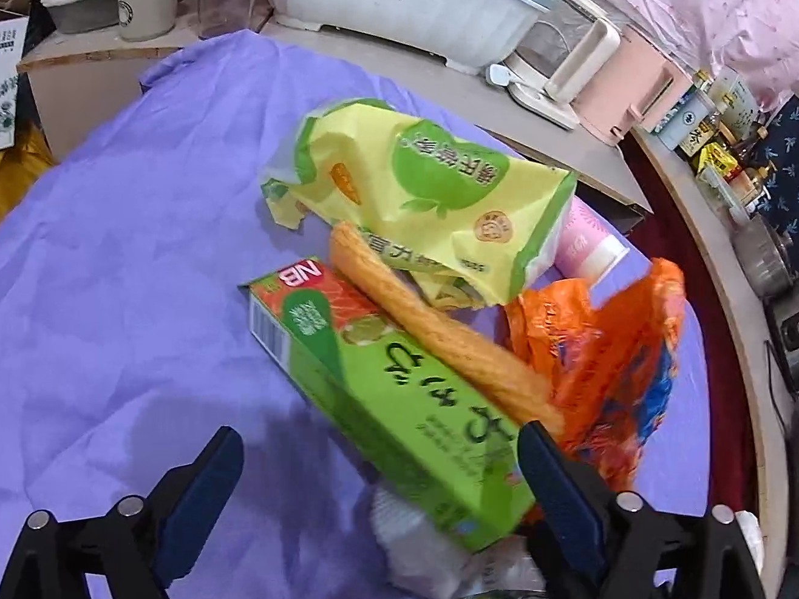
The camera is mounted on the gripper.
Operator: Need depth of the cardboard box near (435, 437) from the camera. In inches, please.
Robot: 4.9 inches
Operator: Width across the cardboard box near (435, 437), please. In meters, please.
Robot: 0.046 meters
